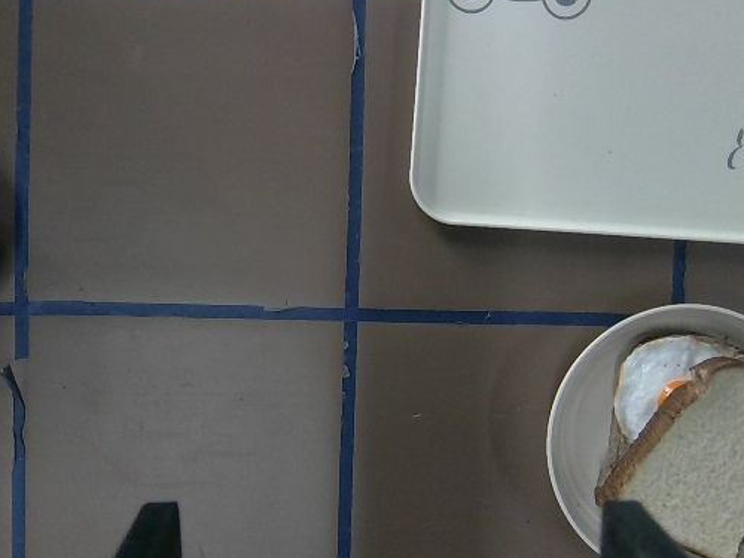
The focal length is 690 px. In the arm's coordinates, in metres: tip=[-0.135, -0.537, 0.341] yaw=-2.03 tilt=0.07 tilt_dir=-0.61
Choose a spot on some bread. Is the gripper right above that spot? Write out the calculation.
Bread: at (706, 463)
Where the gripper would land: (344, 333)
Offset right in the picture: about 0.247 m
Offset up in the picture: about -0.090 m
Picture right, in the arm's axes = (cos(yaw), sin(yaw)) = (cos(-2.03), sin(-2.03)) = (-0.443, -0.896)
Picture up, in the arm's axes = (-sin(yaw), cos(yaw)) = (0.896, -0.443)
Move = offset right * picture right + offset up * picture up = 0.247 * (-0.443, -0.896) + (-0.090) * (0.896, -0.443) = (-0.190, -0.181) m
Target = tip + move = (-0.135, -0.537) + (-0.190, -0.181) = (-0.325, -0.718) m
Length of the move = sqrt((-0.190)^2 + (-0.181)^2) = 0.262 m
Lined up (within 0.02 m)? 0.262 >= 0.02, so no
